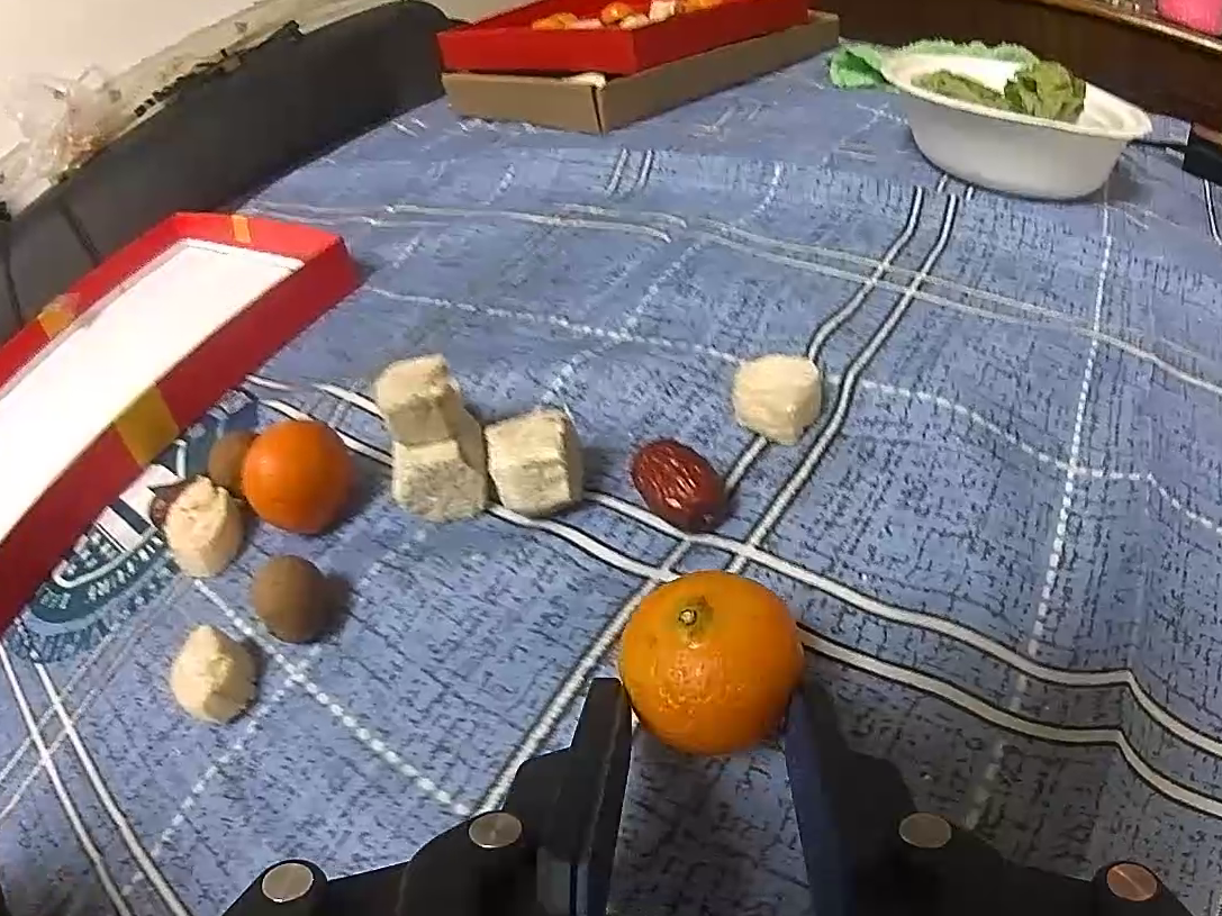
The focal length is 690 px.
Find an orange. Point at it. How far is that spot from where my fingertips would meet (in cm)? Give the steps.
Where the fingertips would meet: pixel (709, 728), depth ≈ 12.9 cm
Orange: pixel (709, 654), depth ≈ 11.0 cm
Ahead = object depth - fingertip depth = 11.0 - 12.9 = -1.9 cm
Right of the fingertips ≈ 0.0 cm
Down from the fingertips ≈ -1.8 cm
Straight-line distance = sqrt(ahead^2 + right^2 + down^2) = sqrt((-1.9)^2 + 0.0^2 + (-1.8)^2) = 2.6 cm
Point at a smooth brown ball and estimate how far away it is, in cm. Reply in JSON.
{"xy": [291, 592], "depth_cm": 15.1}
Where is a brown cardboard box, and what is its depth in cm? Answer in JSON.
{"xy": [485, 96], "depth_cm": 44.1}
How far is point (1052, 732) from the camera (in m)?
0.128
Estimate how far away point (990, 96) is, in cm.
28.7
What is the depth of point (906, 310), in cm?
23.0
